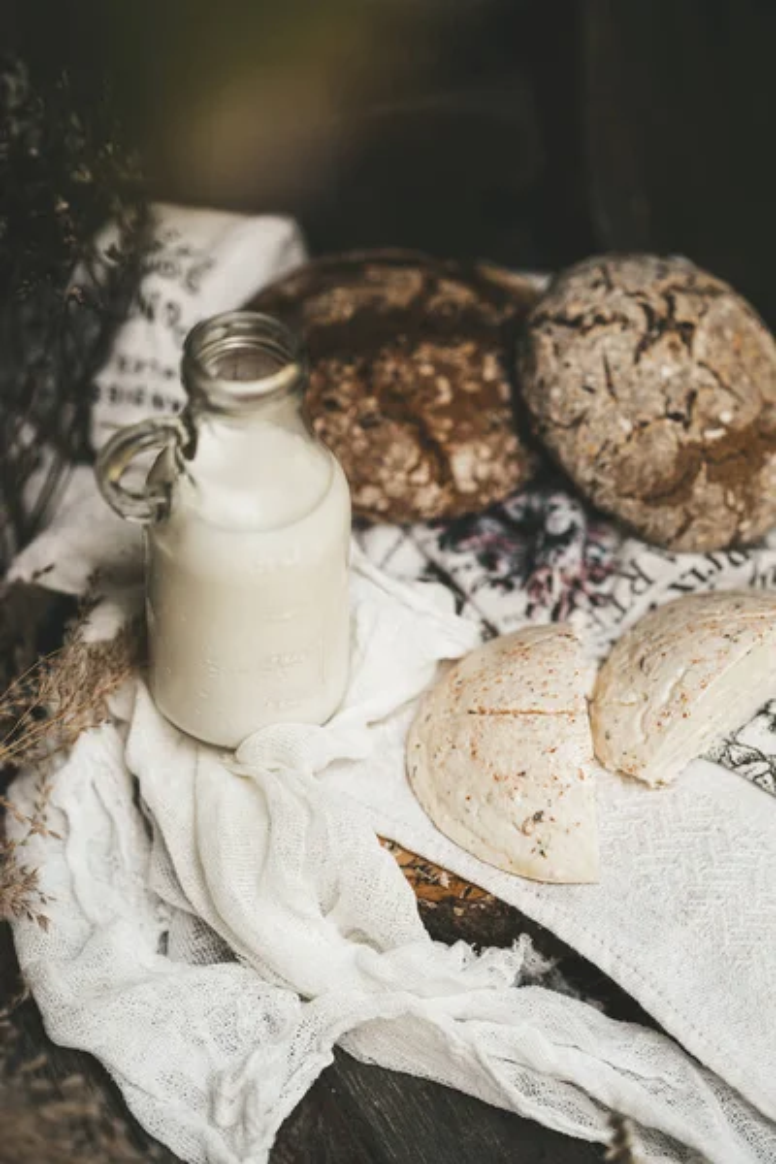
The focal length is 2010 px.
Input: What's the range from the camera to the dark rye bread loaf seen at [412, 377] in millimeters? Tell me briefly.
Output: Close to 981 mm.
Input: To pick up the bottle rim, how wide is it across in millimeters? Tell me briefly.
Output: roughly 48 mm
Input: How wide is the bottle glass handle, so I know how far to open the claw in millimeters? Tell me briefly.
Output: Around 29 mm across.
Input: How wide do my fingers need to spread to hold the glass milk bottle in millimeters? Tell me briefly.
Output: Maybe 78 mm.
